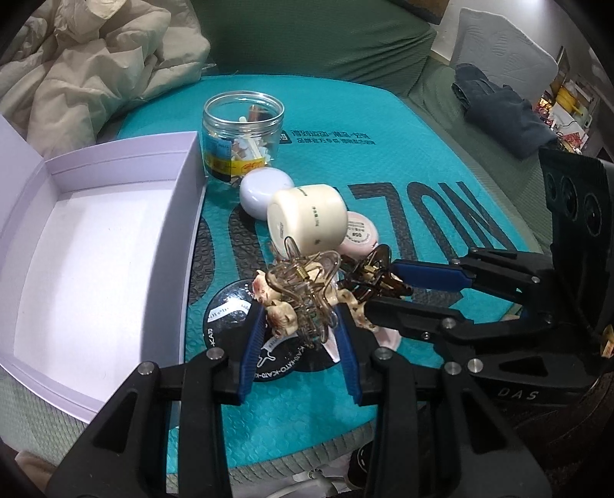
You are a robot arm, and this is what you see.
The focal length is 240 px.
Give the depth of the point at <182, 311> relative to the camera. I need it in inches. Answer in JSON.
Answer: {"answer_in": 5.7}
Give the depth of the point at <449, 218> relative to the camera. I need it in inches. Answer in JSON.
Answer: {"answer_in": 11.0}
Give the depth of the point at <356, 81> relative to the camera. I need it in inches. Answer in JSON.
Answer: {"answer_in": 22.6}
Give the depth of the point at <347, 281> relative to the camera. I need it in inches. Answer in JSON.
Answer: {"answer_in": 5.3}
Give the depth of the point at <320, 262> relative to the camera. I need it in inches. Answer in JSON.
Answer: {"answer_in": 5.1}
